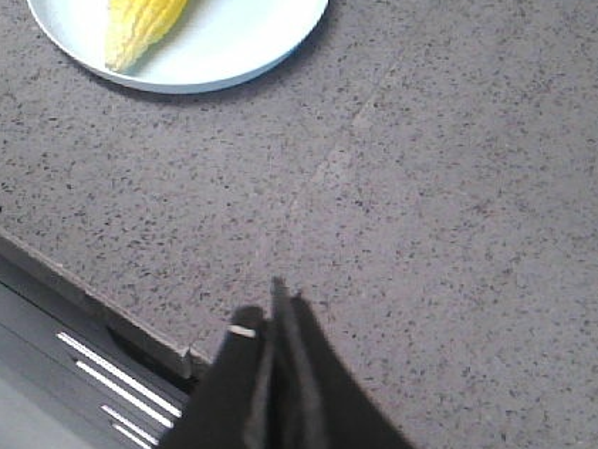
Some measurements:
Tell me whether the point at (399, 26) is closer to the camera than the point at (2, 256). (yes/no) -> no
How far do you reckon the point at (205, 328) is from the point at (352, 391)? In millimeters, please. Just the number. -> 248
I want to know how far the point at (134, 12) is from the camera. In millimeters, please. Just the number. -> 373
I want to know how far the point at (205, 328) is from the camera. In millimeters, please. Just the number. -> 329
Could you figure out which of the point at (352, 391) and the point at (183, 237) is farther away? -> point at (183, 237)
From this vantage point, how far off is the point at (554, 240)? In millimeters, please. Just the number. -> 367
Report the point-to-point distance between the point at (183, 237) and the point at (554, 240). In millimeters, please. Just the number. -> 188
